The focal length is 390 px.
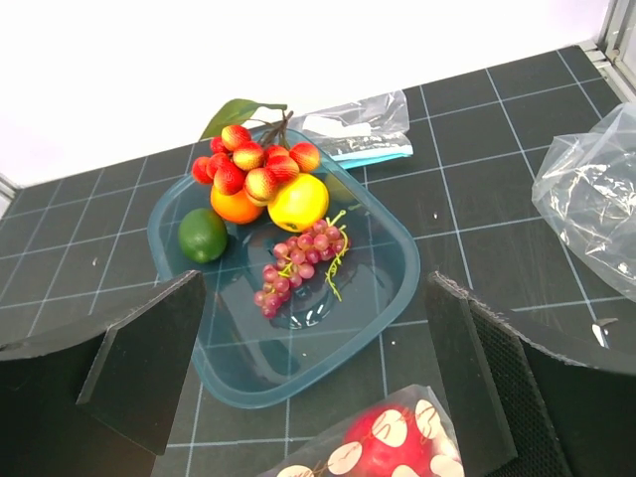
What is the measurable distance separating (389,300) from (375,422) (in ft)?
0.532

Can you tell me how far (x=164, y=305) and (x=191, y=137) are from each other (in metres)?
0.700

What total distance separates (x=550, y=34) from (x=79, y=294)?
0.828m

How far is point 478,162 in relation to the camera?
0.516m

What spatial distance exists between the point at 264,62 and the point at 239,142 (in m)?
0.228

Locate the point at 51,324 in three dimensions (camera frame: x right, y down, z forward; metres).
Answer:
(-0.402, 0.129, 0.577)

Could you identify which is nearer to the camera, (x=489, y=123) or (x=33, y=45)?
(x=489, y=123)

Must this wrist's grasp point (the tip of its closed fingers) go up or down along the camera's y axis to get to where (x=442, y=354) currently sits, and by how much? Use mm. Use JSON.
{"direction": "down", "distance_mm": 21}

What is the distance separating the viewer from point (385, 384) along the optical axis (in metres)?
0.392

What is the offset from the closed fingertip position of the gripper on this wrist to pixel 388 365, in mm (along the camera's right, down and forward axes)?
(74, 114, 253)

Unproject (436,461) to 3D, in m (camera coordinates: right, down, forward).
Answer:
(0.090, 0.172, 0.296)

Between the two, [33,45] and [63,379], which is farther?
[33,45]

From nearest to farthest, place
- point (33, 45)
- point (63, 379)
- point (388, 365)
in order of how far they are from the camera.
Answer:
point (63, 379) → point (388, 365) → point (33, 45)

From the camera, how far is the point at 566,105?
1.729 feet

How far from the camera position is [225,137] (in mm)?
485

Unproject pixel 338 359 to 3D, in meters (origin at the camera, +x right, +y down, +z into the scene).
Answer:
(0.016, 0.106, 0.339)

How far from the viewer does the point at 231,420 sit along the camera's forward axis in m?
0.418

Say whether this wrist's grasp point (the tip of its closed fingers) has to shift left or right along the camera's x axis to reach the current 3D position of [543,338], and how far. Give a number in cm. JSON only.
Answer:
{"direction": "right", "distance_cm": 5.3}

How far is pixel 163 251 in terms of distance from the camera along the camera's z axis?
0.489 metres

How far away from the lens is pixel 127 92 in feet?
2.208

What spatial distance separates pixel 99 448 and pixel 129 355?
20mm

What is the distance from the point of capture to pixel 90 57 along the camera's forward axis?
62.3 centimetres

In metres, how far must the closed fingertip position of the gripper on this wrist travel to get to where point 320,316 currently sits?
0.316

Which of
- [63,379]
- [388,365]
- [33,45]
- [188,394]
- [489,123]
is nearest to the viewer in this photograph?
[63,379]

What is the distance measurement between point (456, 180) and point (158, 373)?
1.555 ft

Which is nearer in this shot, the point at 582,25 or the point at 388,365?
the point at 388,365

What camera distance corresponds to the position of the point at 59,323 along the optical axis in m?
0.574
